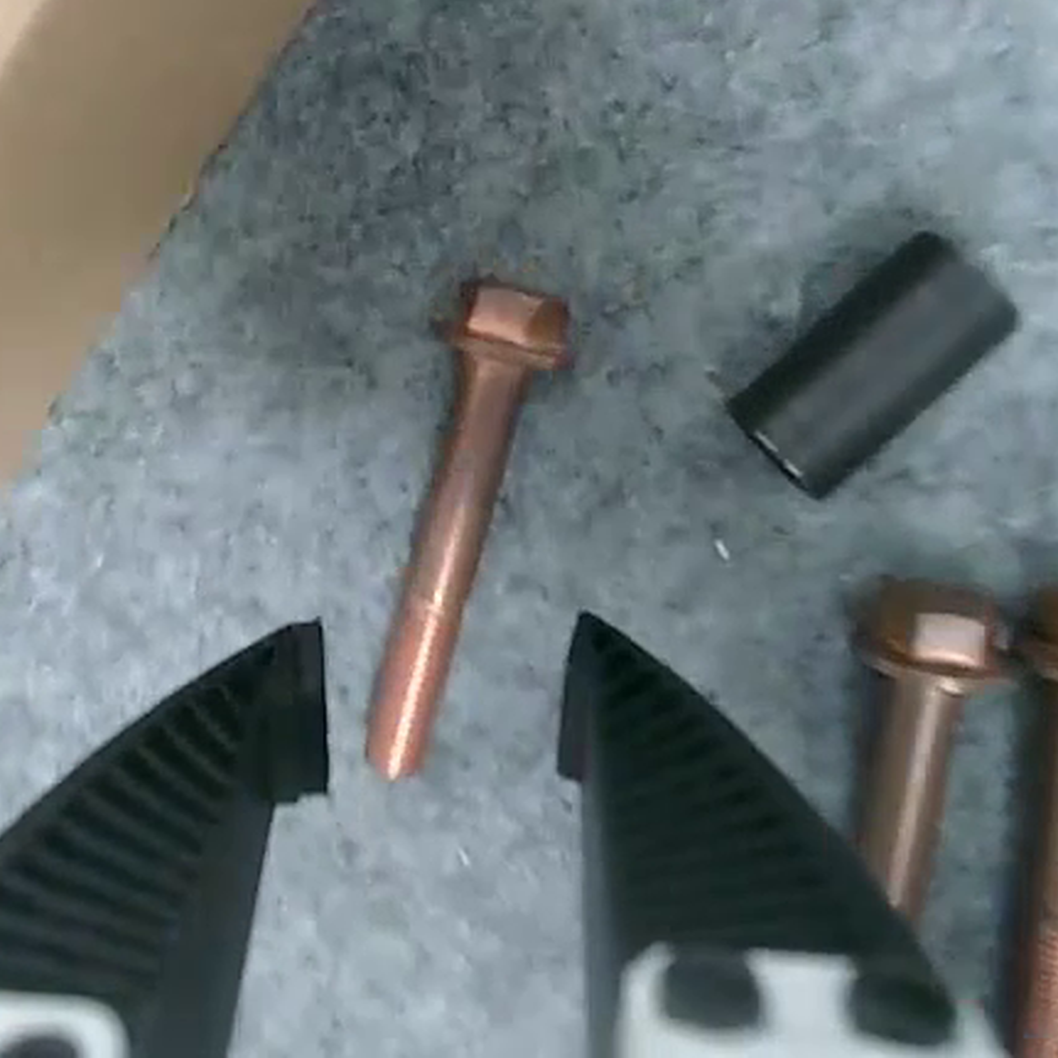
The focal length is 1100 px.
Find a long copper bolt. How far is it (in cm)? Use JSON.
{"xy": [457, 526], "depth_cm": 15.7}
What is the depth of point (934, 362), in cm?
14.0
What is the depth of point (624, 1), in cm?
15.4
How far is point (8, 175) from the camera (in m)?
0.11
